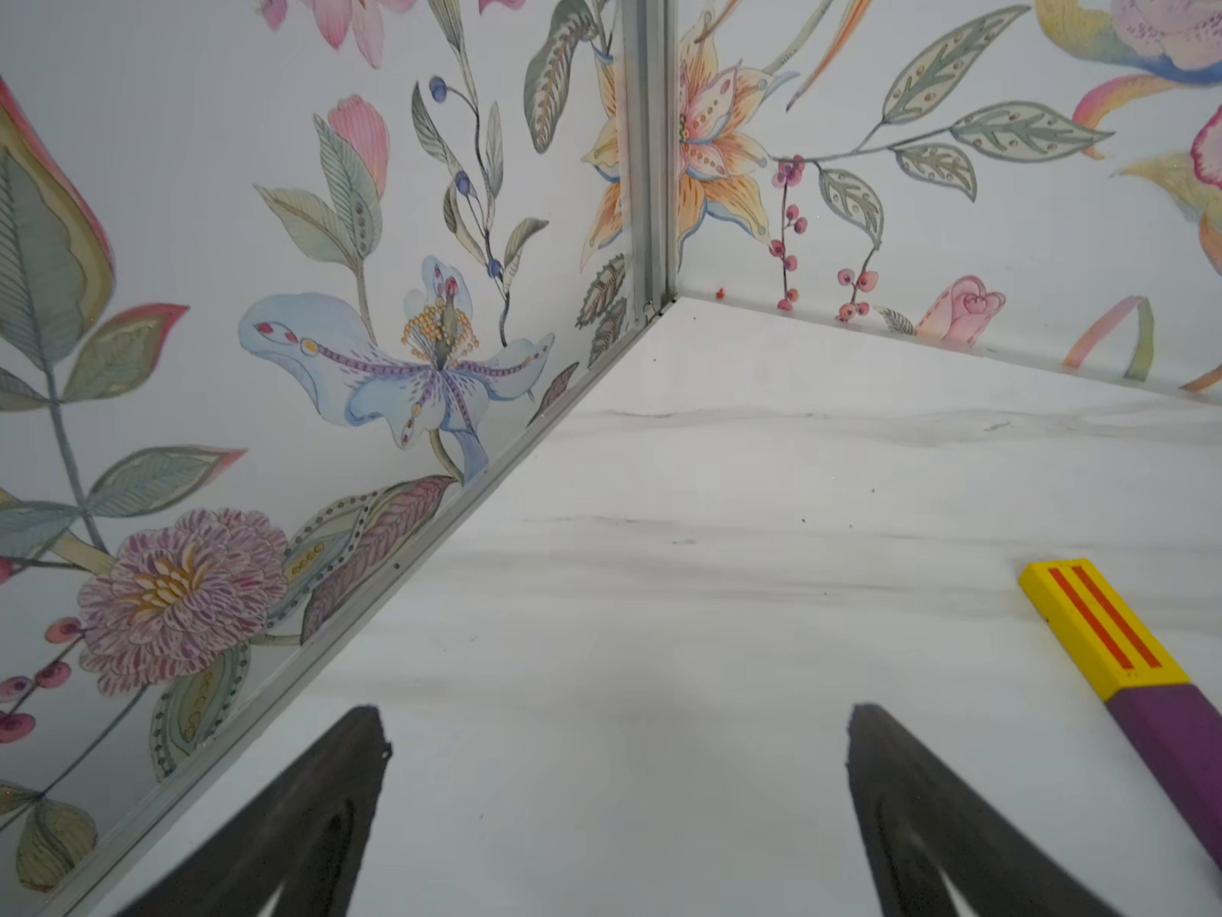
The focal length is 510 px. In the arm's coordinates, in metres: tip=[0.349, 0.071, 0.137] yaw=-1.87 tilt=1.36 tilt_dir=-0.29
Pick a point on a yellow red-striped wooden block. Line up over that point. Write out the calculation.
Yellow red-striped wooden block: at (1100, 626)
Spot straight below the gripper: (640, 909)
Gap right in the image ~ 0.200 m
Gap up in the image ~ 0.082 m
Image right, in the arm's axes = (cos(yaw), sin(yaw)) = (cos(-1.87), sin(-1.87)) = (-0.295, -0.956)
Image up, in the arm's axes = (-sin(yaw), cos(yaw)) = (0.956, -0.295)
Move = gap right * image right + gap up * image up = 0.200 * (-0.295, -0.956) + 0.082 * (0.956, -0.295) = (0.019, -0.215) m
New position = tip + move = (0.349, 0.071) + (0.019, -0.215) = (0.368, -0.144) m
Length of the move = sqrt(0.019**2 + (-0.215)**2) = 0.216 m
Already lined up (within 0.02 m)? 0.216 >= 0.02, so no
